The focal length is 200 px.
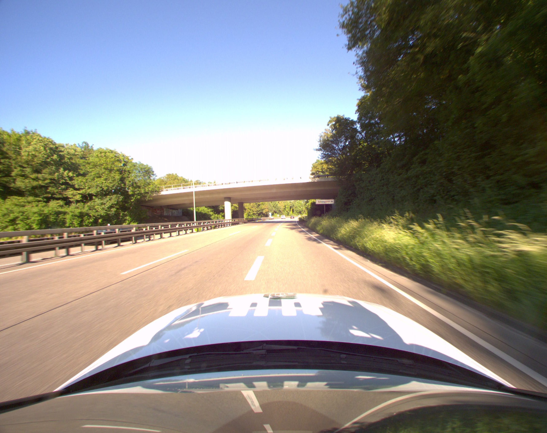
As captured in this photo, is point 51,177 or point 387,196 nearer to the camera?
point 387,196

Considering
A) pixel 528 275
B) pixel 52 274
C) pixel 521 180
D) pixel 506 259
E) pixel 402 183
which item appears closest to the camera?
pixel 528 275

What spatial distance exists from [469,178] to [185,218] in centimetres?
6175

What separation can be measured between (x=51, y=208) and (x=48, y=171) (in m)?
7.76

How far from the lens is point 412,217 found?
34.9 feet

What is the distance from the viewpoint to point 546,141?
5.99 metres

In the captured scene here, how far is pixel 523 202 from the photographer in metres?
6.37

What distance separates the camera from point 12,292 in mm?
4327

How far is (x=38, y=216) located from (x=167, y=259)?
2678cm

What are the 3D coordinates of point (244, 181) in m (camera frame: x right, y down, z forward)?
(-5.38, -5.43, 33.59)

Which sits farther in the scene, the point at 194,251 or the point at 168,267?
the point at 194,251

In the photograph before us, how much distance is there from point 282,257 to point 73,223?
32055 mm

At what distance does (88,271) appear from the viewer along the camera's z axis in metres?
5.92

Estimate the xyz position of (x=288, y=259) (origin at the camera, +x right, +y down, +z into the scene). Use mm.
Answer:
(402, 1563, 7373)

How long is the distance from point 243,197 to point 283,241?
27845 mm

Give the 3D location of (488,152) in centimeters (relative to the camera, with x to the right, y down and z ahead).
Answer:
(864, -251, 837)

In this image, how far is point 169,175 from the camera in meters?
75.0

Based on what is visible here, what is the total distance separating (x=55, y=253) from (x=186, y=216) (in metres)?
51.0

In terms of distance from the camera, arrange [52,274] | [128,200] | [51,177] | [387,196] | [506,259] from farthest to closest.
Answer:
[128,200] > [51,177] > [387,196] > [52,274] > [506,259]

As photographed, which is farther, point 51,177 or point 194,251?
point 51,177

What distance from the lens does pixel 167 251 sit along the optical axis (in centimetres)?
937

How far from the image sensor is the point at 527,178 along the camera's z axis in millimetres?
6476

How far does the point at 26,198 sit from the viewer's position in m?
26.2
